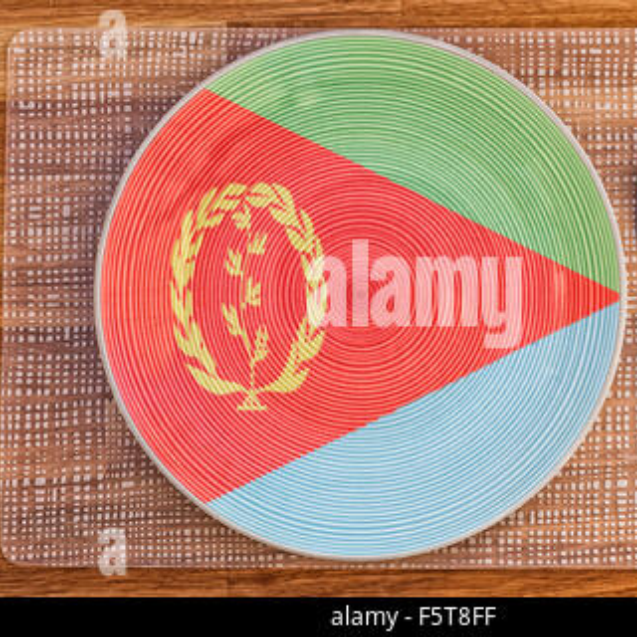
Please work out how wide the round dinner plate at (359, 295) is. Around 272 mm, I'd say.
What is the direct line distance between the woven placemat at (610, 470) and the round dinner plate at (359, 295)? Close to 160 mm.
